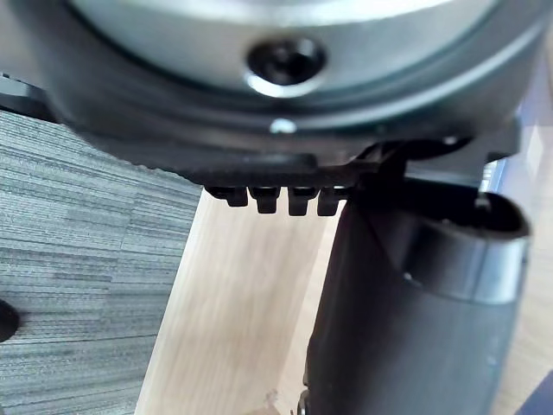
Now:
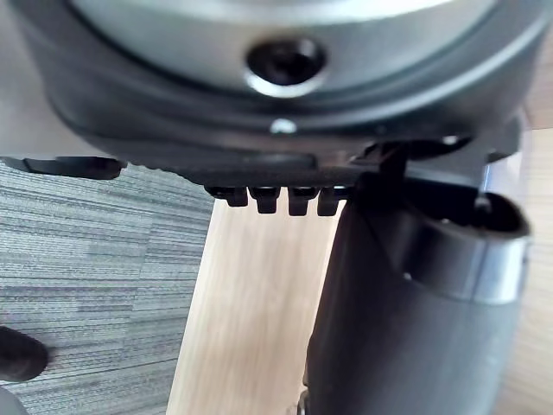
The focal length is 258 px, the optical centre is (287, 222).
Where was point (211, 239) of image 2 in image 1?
[199, 213]
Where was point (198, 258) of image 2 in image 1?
[185, 235]
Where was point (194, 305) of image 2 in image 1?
[178, 281]
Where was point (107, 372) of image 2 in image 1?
[81, 342]
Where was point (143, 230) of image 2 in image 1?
[126, 199]
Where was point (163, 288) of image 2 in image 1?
[146, 262]
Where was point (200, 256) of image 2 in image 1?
[187, 232]
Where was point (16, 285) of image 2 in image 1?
out of view
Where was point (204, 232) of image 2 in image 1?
[193, 207]
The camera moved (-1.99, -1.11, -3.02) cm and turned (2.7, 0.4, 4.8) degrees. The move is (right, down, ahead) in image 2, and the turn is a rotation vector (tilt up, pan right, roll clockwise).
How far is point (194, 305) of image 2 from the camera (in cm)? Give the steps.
Same point in image 1: (178, 281)
Lens distortion: small
Corrected for the turn = (178, 281) rotated by (-2.7, -0.4, -4.8) degrees = (180, 303)
Disparity in x = 180 − 194 = -14 px
Pixels from centre = 180 − 287 = -107 px
Depth = (focal length × move right − pixels from centre × move ahead) ÷ disparity = (258 × (-1.99) − (-107) × (-3.02)) ÷ (-14) = (-513.42 − 323.14) ÷ (-14) = -836.56 ÷ (-14) = 59.8 cm
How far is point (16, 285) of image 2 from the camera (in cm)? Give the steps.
Same point in image 1: out of view, so can't triangulate
Depth by eye ≈ 40.6 cm
